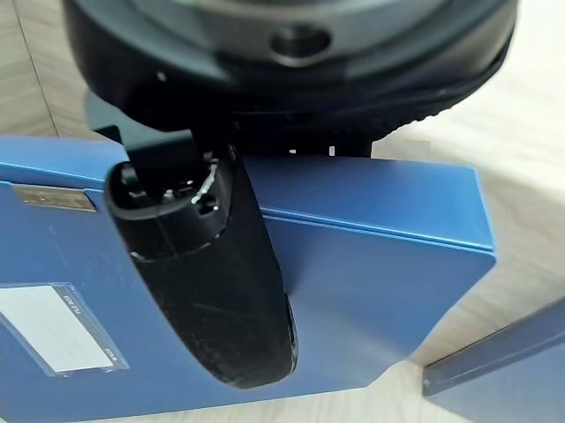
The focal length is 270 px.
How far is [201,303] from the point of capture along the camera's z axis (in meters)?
0.06

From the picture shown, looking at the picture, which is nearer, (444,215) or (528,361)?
(444,215)

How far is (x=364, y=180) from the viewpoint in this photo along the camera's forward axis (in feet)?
0.26

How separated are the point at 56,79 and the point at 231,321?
334mm

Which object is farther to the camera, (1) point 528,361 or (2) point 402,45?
(1) point 528,361

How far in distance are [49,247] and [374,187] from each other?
0.329 feet

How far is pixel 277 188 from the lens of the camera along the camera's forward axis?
75mm

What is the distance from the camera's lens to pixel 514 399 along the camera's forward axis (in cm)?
23.2

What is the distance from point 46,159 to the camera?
0.232ft

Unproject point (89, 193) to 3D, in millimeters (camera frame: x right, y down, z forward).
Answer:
(-49, -7, 68)

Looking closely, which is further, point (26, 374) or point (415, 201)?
point (26, 374)

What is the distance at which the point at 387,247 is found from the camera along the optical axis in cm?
7.1

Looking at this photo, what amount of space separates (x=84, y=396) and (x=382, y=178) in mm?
205

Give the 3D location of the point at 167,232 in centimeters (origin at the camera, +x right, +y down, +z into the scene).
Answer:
(-2.0, 0.2, 4.7)

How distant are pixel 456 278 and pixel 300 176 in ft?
0.17

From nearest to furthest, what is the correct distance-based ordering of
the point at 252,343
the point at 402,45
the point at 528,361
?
the point at 402,45 < the point at 252,343 < the point at 528,361

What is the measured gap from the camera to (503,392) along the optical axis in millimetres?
233

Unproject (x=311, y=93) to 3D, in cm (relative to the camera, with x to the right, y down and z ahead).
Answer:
(0.6, -2.4, 5.0)

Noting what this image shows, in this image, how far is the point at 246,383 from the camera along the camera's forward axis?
0.08 m

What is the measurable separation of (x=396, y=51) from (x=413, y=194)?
0.04m

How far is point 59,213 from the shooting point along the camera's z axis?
73 millimetres

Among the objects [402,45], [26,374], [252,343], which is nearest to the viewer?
[402,45]

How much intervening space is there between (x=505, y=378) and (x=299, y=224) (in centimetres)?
27.5
